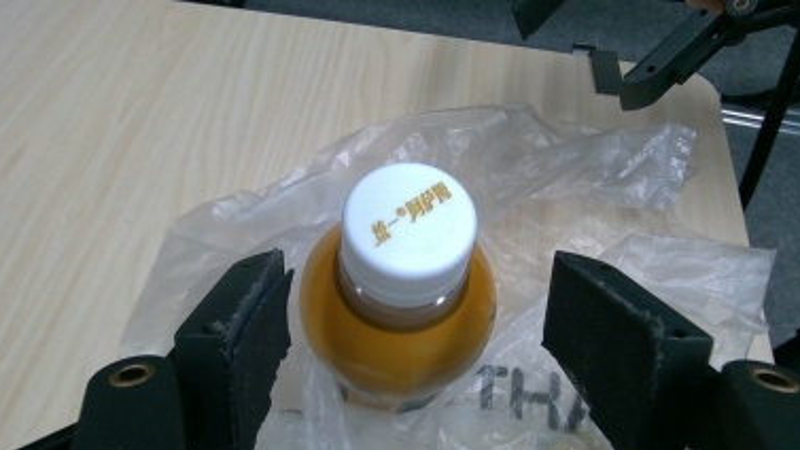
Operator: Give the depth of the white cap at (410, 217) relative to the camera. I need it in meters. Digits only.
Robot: 0.096
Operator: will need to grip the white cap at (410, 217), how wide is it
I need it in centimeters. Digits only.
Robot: 2.7
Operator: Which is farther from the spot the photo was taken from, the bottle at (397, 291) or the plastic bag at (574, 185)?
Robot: plastic bag
